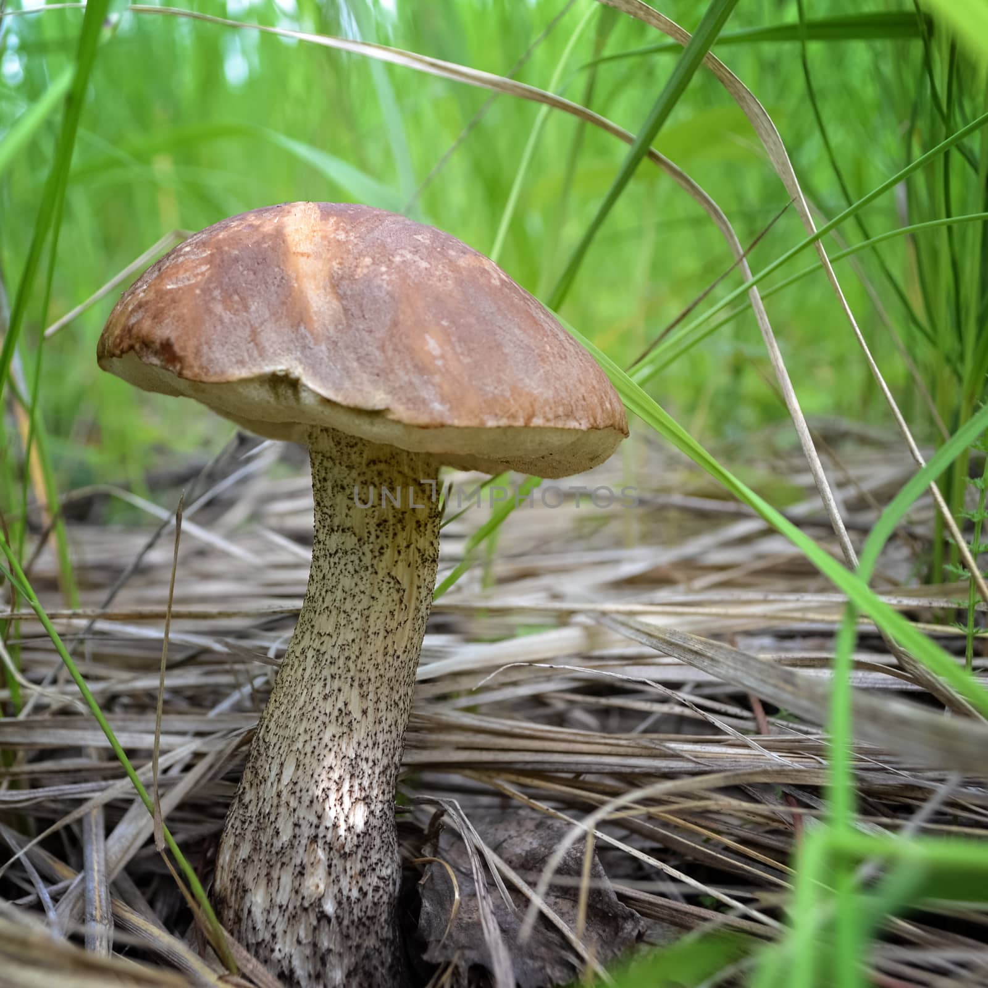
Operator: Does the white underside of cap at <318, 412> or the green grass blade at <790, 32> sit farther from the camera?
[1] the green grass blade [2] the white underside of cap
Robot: 1
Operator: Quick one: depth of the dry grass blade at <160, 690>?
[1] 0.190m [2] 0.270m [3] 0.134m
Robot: 1
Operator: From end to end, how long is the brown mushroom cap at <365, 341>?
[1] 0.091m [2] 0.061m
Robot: 1
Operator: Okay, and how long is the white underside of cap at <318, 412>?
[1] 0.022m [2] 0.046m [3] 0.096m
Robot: 3
